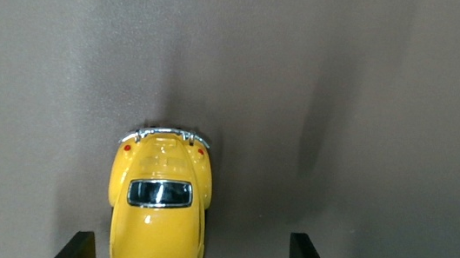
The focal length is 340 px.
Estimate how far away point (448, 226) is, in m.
0.18
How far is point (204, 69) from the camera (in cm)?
15.8
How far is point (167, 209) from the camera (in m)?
0.13
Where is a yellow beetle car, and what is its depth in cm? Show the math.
Position in the image: (161, 177)
Edges: (111, 222), (203, 226)
Size in the image = sqrt((203 - 111)^2 + (226 - 222)^2) = 92 px
True size: about 3.7 cm
Distance from the camera = focal length * true size / size in the image = 340 * 3.7 / 92 = 13.7 cm
